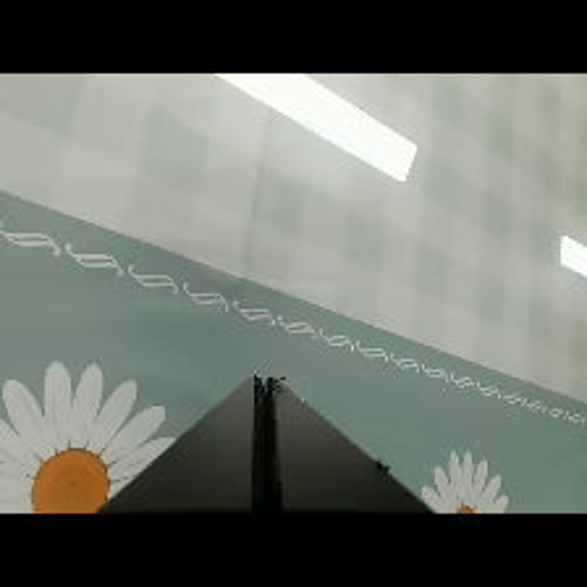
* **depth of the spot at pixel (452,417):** 19 in.
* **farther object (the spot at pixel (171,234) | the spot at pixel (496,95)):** The spot at pixel (496,95).
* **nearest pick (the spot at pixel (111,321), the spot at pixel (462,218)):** The spot at pixel (111,321).
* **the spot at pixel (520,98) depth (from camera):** 23 in.
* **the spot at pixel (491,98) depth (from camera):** 22 in.
